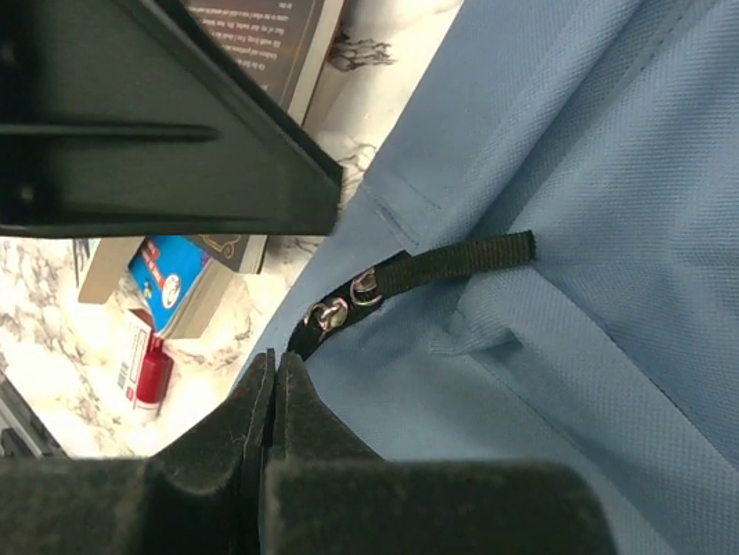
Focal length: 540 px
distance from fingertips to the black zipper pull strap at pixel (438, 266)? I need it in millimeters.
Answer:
Approx. 53mm.
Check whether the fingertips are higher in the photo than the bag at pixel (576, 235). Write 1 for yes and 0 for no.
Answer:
0.
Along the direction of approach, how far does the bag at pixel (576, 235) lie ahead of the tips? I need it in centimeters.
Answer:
Approx. 2.8cm.
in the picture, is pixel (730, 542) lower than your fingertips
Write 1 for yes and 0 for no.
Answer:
1.
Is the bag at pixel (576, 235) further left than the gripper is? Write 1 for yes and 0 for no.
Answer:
0
